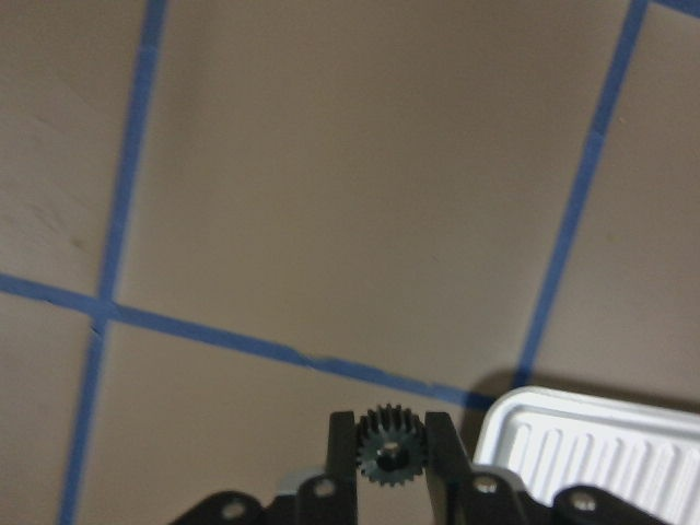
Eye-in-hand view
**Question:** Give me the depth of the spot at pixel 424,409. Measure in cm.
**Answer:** 30.0

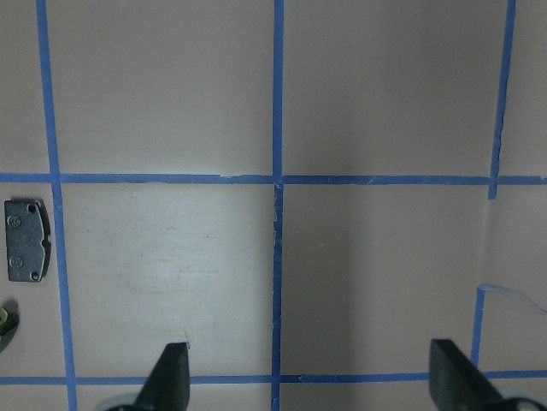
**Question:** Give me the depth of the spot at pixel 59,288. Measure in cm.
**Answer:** 44.7

